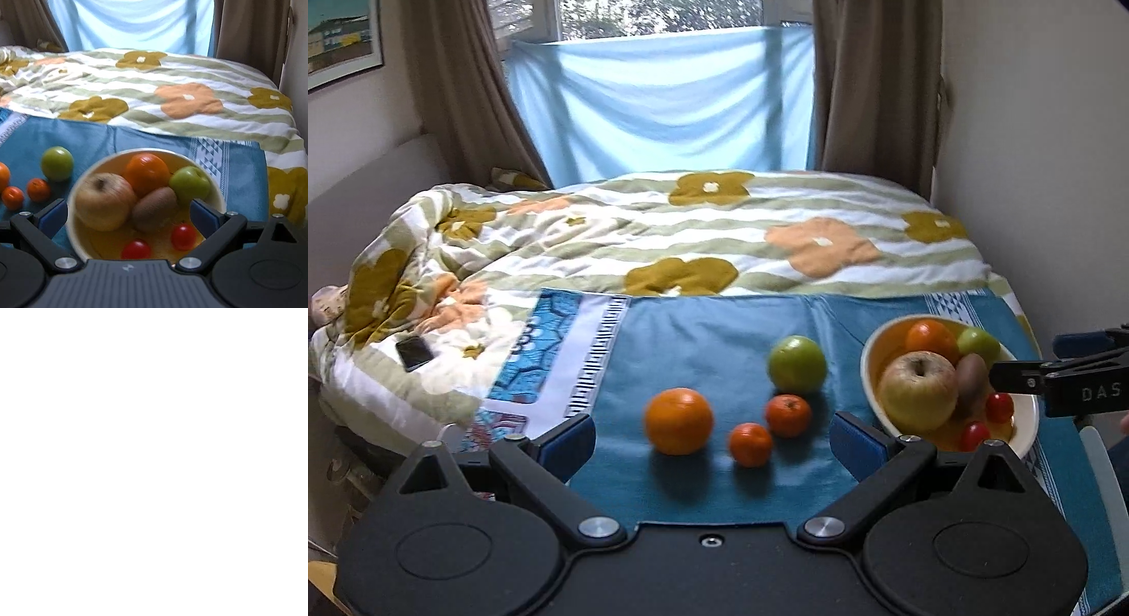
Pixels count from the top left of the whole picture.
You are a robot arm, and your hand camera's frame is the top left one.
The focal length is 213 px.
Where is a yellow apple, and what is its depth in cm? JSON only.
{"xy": [105, 201], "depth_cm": 22.9}
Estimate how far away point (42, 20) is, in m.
1.45
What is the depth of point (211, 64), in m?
1.04
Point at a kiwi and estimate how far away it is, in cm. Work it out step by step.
Pixel: (154, 208)
Edge pixels: (134, 224), (176, 197)
Span in pixels = sqrt((176 - 134)**2 + (224 - 197)**2) = 50 px
Physical span ~ 6.0 cm
Distance = focal length * physical span / span in pixels = 213 * 6.0 / 50 = 25.6 cm
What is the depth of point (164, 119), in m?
0.77
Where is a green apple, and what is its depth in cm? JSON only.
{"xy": [190, 184], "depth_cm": 25.6}
